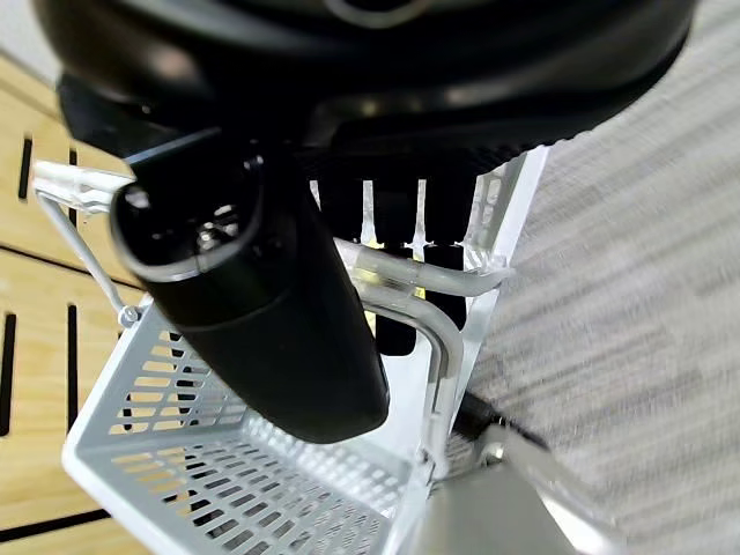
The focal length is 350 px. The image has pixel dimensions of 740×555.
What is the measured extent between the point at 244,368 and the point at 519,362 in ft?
1.985

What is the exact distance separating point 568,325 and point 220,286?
25.27 inches

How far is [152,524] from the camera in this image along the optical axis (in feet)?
0.781

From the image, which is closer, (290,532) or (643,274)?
(290,532)

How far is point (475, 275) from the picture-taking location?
4.52 inches

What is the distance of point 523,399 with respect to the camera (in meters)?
0.576

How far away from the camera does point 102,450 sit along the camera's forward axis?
28.5cm

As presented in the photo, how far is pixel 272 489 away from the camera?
315 mm

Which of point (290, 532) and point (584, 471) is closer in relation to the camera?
point (290, 532)

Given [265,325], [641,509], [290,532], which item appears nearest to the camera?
[265,325]

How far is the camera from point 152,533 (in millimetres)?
234

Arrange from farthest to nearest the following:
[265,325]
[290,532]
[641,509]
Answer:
[641,509] > [290,532] > [265,325]

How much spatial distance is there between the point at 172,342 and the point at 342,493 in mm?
216

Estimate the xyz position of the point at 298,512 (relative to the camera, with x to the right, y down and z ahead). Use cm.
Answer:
(-5.8, 18.8, 29.2)

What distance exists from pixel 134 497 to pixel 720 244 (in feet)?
2.639

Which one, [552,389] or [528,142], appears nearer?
[528,142]

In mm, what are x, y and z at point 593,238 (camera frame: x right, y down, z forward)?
(394, -87, 611)

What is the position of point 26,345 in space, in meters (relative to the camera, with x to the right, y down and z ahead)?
(-0.546, 0.091, 0.554)

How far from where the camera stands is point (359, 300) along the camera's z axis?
78mm

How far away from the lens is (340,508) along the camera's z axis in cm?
31.5

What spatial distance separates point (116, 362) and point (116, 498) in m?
0.105

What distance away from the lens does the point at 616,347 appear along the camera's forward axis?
0.551m

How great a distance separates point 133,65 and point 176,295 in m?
0.033
